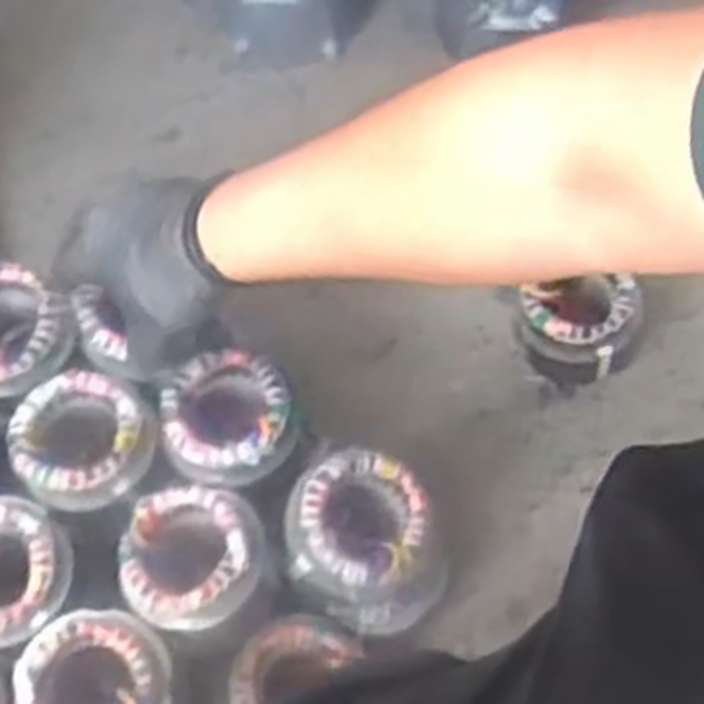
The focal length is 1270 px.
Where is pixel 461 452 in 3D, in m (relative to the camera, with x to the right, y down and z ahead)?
(0.075, 0.068, 0.866)

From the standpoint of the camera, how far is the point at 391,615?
0.775m

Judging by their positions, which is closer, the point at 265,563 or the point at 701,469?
the point at 701,469

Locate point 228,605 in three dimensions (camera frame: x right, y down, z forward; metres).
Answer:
(-0.070, 0.144, 0.723)

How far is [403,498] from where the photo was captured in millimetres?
726

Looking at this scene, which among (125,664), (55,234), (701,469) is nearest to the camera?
(701,469)

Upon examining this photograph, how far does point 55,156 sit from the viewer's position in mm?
977

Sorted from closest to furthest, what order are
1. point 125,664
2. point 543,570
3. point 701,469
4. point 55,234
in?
point 701,469, point 125,664, point 543,570, point 55,234

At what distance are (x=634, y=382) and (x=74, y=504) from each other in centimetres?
39.2

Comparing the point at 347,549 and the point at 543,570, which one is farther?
the point at 543,570

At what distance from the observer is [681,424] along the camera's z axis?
0.881 m

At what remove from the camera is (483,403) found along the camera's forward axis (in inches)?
34.88

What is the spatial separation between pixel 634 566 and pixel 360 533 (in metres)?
0.328

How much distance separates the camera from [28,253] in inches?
38.31

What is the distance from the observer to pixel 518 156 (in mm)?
484

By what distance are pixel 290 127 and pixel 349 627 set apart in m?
0.413

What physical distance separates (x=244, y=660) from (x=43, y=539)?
0.461ft

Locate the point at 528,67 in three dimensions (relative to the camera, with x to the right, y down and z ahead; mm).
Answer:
(66, -107, 478)

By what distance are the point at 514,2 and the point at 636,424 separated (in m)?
0.306

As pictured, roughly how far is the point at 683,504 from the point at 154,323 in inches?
12.80

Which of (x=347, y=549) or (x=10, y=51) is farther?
(x=10, y=51)

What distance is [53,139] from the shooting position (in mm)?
977

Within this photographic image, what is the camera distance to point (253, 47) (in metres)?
0.995
